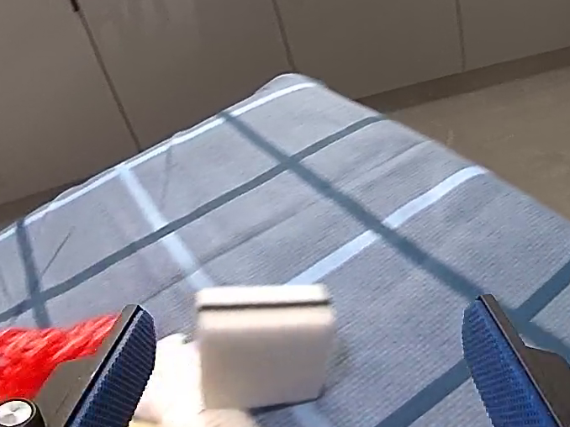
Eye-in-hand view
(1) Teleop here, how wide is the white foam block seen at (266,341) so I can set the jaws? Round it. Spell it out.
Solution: six centimetres
